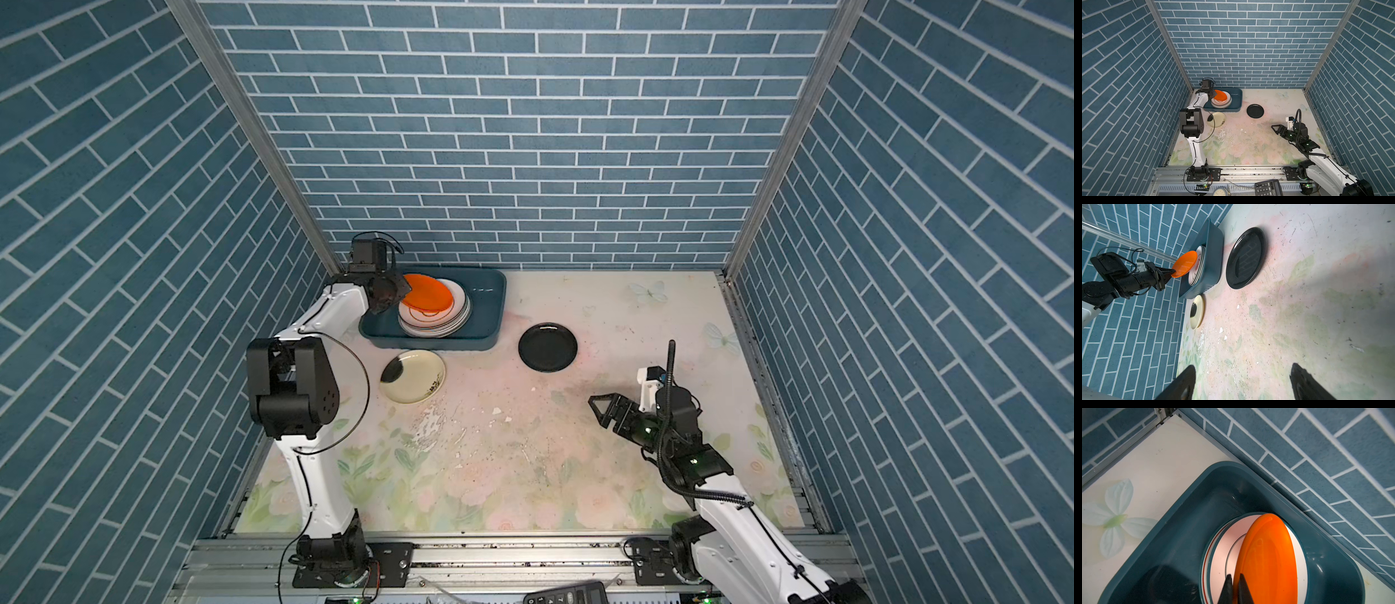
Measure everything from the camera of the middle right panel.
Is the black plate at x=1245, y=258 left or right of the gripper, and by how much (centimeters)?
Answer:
Looks like 1.7 cm to the right.
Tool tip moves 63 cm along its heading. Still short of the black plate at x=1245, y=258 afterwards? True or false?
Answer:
False
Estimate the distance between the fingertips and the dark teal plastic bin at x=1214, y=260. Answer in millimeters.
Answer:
It measures 364 mm.
